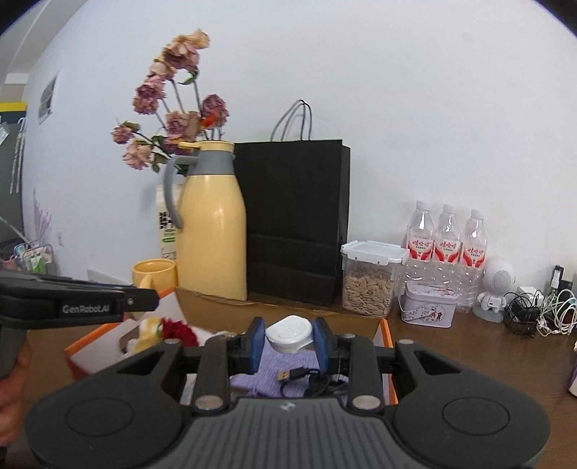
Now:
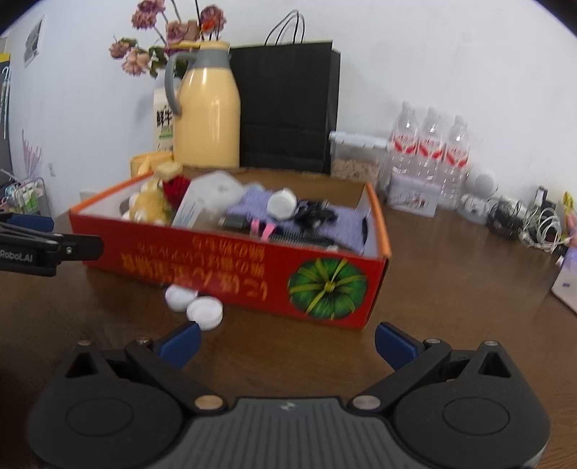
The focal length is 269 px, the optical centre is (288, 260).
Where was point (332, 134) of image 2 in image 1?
[344, 248]
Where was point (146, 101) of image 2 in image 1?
[152, 191]
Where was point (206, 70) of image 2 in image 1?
[208, 176]
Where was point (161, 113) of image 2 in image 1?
[163, 214]
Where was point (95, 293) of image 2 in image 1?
hidden
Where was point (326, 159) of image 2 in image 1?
[338, 274]
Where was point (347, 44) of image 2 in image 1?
[357, 137]
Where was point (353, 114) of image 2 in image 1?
[365, 217]
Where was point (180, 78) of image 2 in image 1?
[183, 178]
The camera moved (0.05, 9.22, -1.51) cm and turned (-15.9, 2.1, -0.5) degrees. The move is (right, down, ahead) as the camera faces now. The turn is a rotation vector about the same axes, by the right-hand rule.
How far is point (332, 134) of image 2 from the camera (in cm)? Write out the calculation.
Match in image 1: (344, 248)
Lens distortion: too large to triangulate
Estimated depth: about 48.5 cm
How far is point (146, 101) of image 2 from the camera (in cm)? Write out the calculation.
Match in image 1: (152, 191)
Lens distortion: too large to triangulate
Estimated depth: about 69.7 cm
